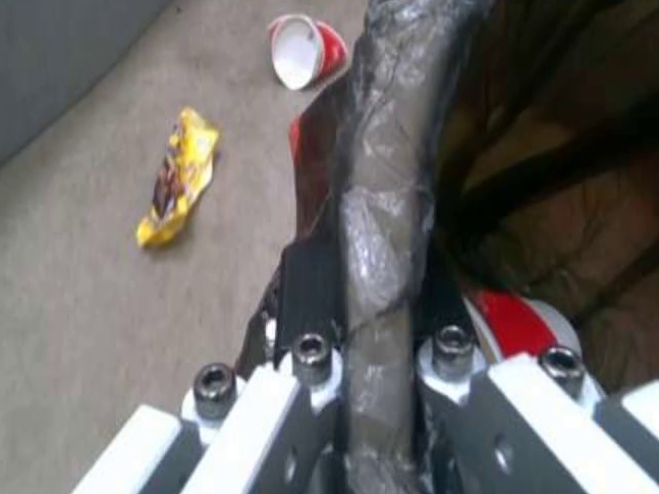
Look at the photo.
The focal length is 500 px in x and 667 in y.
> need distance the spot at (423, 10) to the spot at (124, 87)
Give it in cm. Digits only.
80.2
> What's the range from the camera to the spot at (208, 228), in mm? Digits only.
665
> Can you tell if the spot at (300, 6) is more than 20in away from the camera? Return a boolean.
true
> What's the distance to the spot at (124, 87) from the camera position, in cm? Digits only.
81.0
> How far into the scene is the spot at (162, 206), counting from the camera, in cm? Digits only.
62.8
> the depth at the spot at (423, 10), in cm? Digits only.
11.5
